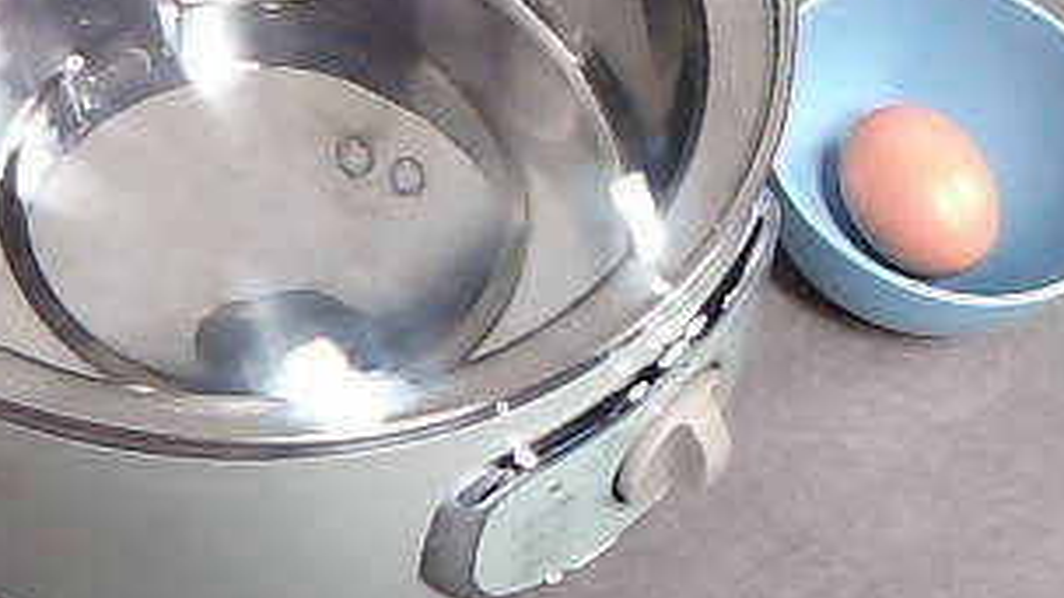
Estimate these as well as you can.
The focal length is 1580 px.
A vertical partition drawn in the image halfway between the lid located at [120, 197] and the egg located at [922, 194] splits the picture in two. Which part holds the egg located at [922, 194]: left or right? Right
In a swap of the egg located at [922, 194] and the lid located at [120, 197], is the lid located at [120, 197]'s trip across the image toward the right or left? Right
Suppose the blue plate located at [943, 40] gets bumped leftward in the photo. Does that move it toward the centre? Yes
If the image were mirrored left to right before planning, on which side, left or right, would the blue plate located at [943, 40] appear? Left
